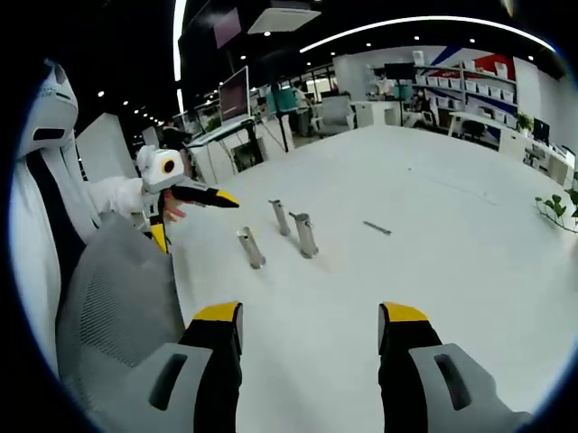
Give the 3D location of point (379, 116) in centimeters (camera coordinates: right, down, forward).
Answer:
(142.6, -187.3, 285.8)

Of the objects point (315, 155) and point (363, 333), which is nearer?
point (363, 333)

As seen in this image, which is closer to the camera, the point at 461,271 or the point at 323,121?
the point at 461,271

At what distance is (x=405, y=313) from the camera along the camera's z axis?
0.268ft

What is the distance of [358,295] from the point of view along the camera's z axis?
0.678ft

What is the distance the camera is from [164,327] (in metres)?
0.202

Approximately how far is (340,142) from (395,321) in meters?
0.782

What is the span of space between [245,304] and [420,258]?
0.794ft

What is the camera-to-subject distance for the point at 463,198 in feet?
0.977

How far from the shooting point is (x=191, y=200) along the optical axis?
31.6cm

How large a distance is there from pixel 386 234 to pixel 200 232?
0.372 m

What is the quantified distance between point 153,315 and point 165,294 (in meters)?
0.061

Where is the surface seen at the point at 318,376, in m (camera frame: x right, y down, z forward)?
(0.018, 0.148, 0.139)

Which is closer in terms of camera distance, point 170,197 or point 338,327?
point 338,327

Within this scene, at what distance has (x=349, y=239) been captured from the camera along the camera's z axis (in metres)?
0.286

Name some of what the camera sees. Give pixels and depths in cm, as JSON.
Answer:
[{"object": "bare pin", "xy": [250, 248], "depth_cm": 25.4}]

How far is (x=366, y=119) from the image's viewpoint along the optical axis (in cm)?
291.8

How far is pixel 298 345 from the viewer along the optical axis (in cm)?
17.2
